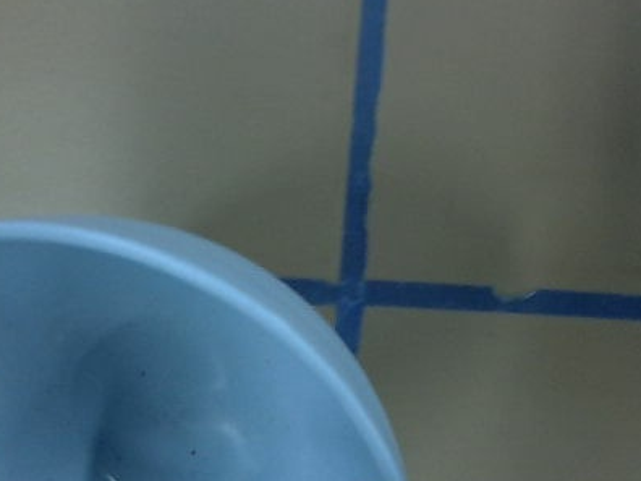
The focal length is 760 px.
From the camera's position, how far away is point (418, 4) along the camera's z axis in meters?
0.263

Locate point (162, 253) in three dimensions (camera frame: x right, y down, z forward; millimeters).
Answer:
(-34, 3, 166)

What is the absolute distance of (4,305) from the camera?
0.190 metres

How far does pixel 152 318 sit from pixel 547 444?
16.4cm

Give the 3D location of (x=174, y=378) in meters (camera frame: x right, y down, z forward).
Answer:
(-0.041, 0.039, 0.215)

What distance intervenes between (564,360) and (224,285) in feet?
0.542

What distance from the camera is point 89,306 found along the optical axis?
20.1 centimetres

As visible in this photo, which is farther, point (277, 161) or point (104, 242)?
point (277, 161)

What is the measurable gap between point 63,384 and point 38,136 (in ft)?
0.324

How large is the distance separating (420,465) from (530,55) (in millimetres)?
156

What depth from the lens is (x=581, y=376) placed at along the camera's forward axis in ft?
0.921

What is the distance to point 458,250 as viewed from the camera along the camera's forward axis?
0.273 metres

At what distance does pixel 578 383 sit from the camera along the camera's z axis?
281 mm

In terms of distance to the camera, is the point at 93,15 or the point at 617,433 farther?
the point at 617,433

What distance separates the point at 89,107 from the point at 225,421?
0.400 feet

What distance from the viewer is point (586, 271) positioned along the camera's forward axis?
27.5cm

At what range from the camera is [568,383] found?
0.281 meters

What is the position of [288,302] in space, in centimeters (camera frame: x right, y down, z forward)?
(-0.7, 1.5, 18.1)

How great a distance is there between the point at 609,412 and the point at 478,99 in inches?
5.06

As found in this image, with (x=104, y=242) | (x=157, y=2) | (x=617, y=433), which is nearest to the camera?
(x=104, y=242)

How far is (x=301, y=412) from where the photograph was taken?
0.201 metres

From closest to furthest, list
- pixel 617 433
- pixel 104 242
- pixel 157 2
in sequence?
pixel 104 242 < pixel 157 2 < pixel 617 433
